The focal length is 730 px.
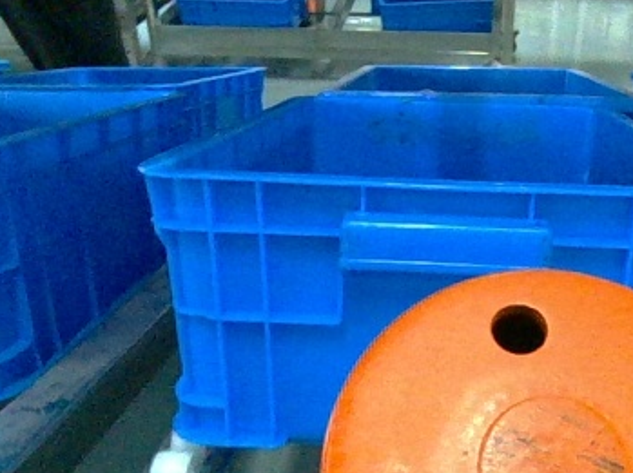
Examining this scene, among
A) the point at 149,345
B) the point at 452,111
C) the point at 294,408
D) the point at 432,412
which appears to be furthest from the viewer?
the point at 452,111

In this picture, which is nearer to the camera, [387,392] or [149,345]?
[387,392]

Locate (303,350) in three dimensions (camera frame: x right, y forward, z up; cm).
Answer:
(-0.7, 39.3, -6.2)

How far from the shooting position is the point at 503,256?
34.6 cm

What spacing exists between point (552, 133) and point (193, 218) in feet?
1.527

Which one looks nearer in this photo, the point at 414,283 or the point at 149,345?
the point at 414,283

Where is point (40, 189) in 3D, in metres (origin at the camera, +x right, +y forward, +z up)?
(-0.182, 0.526, 0.030)

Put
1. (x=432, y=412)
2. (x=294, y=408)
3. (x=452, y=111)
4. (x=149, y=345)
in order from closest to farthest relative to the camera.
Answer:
(x=432, y=412), (x=294, y=408), (x=149, y=345), (x=452, y=111)

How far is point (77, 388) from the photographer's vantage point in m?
0.461

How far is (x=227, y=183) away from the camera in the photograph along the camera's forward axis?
0.370 metres

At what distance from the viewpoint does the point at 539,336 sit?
68 millimetres

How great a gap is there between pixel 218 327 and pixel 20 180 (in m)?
0.192

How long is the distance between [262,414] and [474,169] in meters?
0.427

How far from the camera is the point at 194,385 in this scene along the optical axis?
1.360ft

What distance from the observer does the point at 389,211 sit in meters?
0.358

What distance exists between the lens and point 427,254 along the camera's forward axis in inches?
13.85

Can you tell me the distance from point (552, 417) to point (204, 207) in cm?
32.5

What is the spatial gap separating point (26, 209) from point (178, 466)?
0.202 metres

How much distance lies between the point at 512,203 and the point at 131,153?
16.96 inches

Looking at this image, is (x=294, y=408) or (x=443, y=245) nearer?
(x=443, y=245)

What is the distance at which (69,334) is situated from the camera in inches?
22.07

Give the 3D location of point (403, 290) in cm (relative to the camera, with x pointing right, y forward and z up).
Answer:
(4.4, 37.0, -2.8)

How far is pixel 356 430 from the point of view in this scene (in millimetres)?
67
